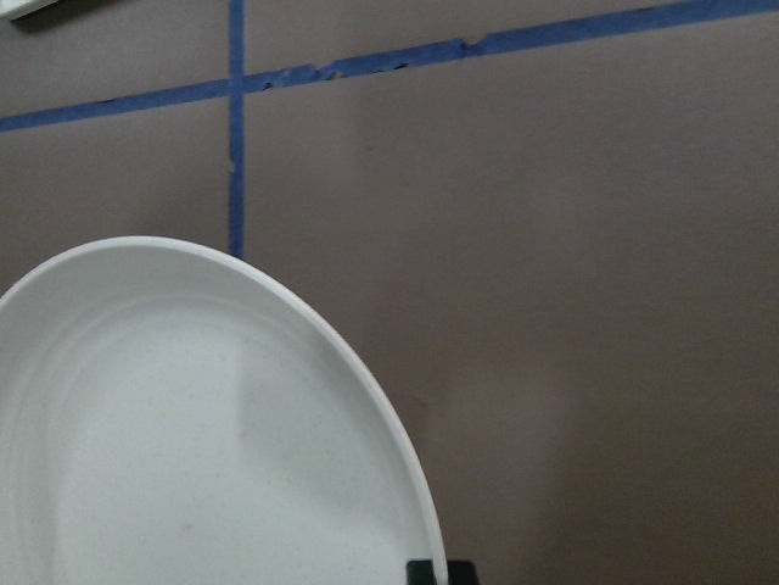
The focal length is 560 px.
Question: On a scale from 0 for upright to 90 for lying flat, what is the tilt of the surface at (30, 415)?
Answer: 67°

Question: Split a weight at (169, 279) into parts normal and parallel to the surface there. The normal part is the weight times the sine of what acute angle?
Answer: 60°

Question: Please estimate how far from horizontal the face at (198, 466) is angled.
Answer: 2°

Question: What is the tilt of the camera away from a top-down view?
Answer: 21°

